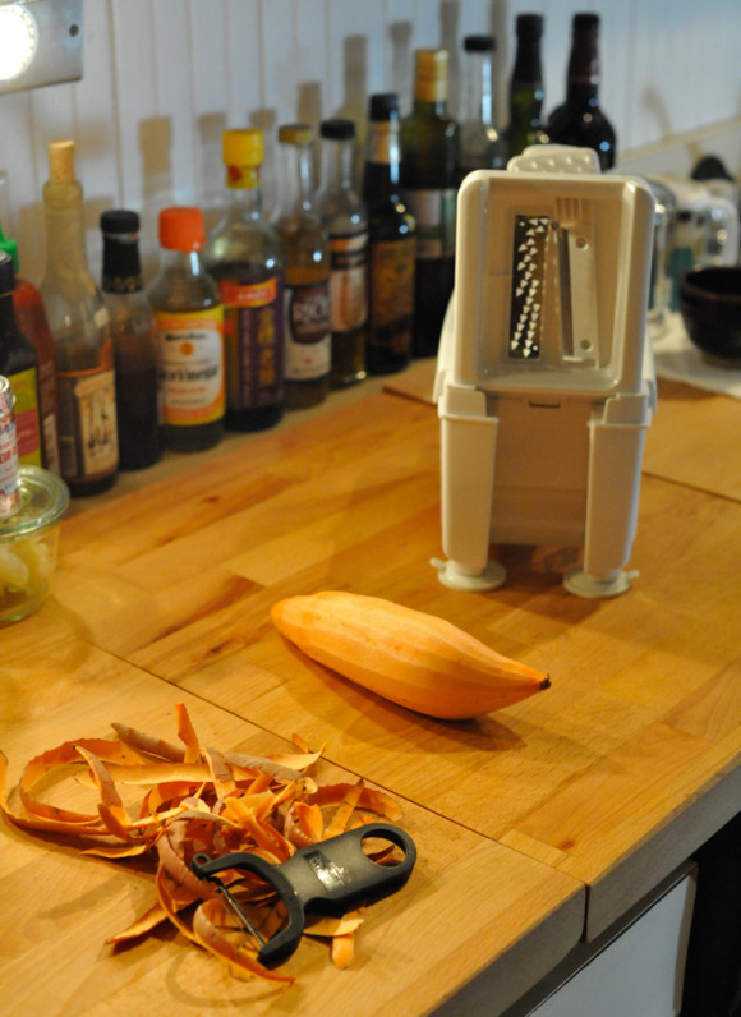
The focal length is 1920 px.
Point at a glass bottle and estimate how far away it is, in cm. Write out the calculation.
Position in the image: (78, 335)
Opposite edges: (58, 141), (93, 493)
Size in pixels = √((93 − 58)² + (493 − 141)²) = 354 px
Physical size ≈ 26.1 cm
Distance = focal length × physical size / size in pixels = 1920 × 26.1 / 354 = 141.6 cm
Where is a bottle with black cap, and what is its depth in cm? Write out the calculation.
Position in the image: (386, 243)
Opposite edges: (383, 92), (389, 373)
Size in pixels = √((389 − 383)² + (373 − 92)²) = 281 px
Physical size ≈ 23.9 cm
Distance = focal length × physical size / size in pixels = 1920 × 23.9 / 281 = 163.3 cm
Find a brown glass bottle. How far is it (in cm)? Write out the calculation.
Position in the image: (429, 196)
Opposite edges: (429, 50), (432, 354)
Size in pixels = √((432 − 429)² + (354 − 50)²) = 304 px
Physical size ≈ 26.2 cm
Distance = focal length × physical size / size in pixels = 1920 × 26.2 / 304 = 165.5 cm
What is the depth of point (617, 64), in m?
2.004
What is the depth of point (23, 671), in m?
1.228
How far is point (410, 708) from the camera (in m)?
1.194
